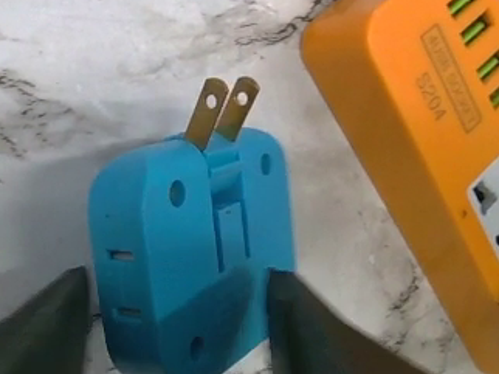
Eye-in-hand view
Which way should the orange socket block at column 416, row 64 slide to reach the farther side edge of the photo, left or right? Left.
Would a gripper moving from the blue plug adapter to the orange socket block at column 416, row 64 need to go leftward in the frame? No.
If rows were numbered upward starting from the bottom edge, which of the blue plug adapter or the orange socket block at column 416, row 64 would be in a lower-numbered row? The blue plug adapter.
